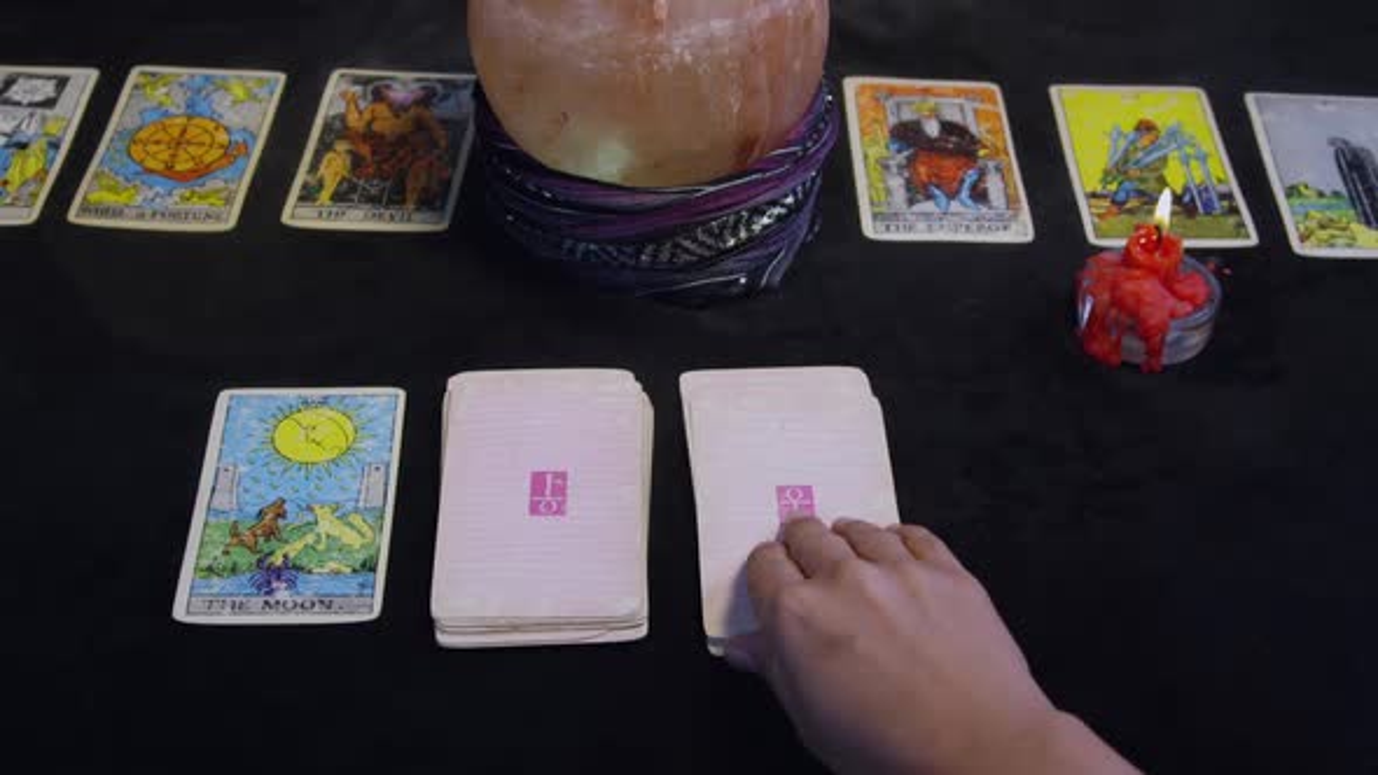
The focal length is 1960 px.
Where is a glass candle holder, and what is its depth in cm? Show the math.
Position in the image: (1180, 327)
Opposite edges: (1077, 332), (1218, 313)
Apparent size = √((1218 - 1077)² + (332 - 313)²) = 142 px
Physical size ≈ 5.4 cm
Depth = focal length · physical size / apparent size = 1960 · 5.4 / 142 = 74.5 cm
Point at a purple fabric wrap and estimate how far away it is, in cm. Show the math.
Position in the image: (664, 222)
Opposite edges: (491, 213), (813, 218)
Apparent size = √((813 - 491)² + (218 - 213)²) = 322 px
Physical size ≈ 12.4 cm
Depth = focal length · physical size / apparent size = 1960 · 12.4 / 322 = 75.5 cm
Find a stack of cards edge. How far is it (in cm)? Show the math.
Position in the image: (739, 547)
Opposite edges: (706, 645), (827, 367)
Apparent size = √((827 - 706)² + (645 - 367)²) = 303 px
Physical size ≈ 11.2 cm
Depth = focal length · physical size / apparent size = 1960 · 11.2 / 303 = 72.4 cm
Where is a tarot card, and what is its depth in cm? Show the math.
Position in the image: (293, 507)
Opposite edges: (237, 622), (353, 388)
Apparent size = √((353 - 237)² + (622 - 388)²) = 261 px
Physical size ≈ 9.5 cm
Depth = focal length · physical size / apparent size = 1960 · 9.5 / 261 = 71.3 cm
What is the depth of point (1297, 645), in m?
0.69
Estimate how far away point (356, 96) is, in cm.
85.2
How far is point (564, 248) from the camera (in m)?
0.77
